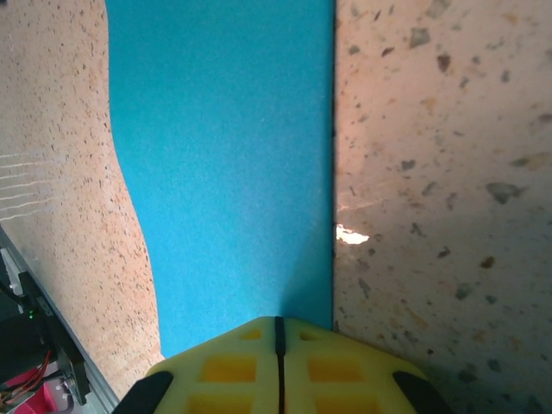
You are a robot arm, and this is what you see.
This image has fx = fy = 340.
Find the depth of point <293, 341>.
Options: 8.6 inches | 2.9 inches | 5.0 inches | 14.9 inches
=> 2.9 inches
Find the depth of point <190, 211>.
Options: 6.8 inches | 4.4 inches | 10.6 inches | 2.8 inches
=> 4.4 inches
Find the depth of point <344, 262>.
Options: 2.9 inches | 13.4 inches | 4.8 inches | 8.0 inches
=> 2.9 inches
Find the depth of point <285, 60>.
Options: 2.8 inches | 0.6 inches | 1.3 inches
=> 2.8 inches
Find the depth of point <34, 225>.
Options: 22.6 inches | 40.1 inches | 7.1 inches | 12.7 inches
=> 12.7 inches
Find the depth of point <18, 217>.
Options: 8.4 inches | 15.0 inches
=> 15.0 inches
